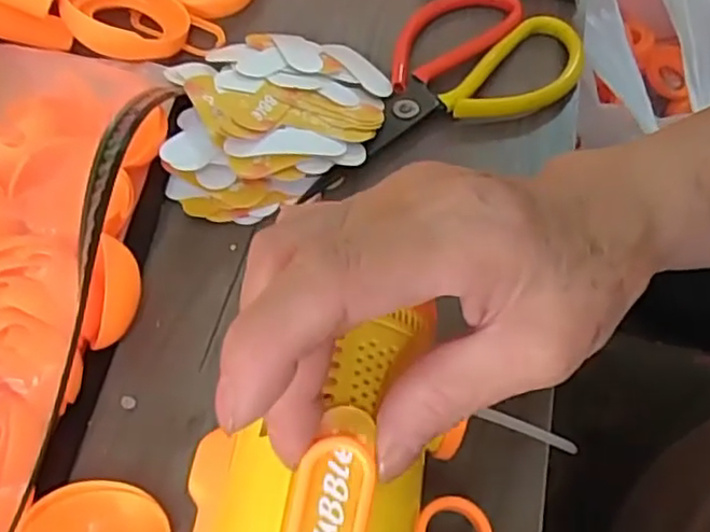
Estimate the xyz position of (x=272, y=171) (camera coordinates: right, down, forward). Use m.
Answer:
(-0.034, -0.039, 0.297)

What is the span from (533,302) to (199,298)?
16.1 centimetres

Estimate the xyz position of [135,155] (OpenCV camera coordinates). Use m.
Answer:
(-0.093, -0.047, 0.307)

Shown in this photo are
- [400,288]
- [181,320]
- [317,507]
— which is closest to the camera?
[400,288]

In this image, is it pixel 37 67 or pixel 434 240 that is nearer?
pixel 434 240

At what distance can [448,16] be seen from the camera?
0.380 m

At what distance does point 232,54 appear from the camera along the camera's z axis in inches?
13.58

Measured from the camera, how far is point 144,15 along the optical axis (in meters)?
0.373

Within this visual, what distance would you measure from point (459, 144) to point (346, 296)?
202 mm

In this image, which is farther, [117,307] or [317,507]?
[117,307]

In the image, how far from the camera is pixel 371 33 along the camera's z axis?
388 millimetres

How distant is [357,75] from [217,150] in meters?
0.086

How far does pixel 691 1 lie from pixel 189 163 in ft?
1.320

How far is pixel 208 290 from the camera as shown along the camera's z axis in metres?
0.292

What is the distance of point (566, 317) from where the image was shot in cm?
17.2

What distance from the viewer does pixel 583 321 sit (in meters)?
0.174

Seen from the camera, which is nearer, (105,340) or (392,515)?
(392,515)

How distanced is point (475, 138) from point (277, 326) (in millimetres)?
215

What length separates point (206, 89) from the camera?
32.3cm

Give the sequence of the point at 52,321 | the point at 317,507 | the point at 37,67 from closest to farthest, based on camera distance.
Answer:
1. the point at 317,507
2. the point at 52,321
3. the point at 37,67

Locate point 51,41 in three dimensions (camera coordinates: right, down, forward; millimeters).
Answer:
(-143, -106, 345)

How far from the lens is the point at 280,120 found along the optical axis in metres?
0.312

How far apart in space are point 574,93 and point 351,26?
0.128 m
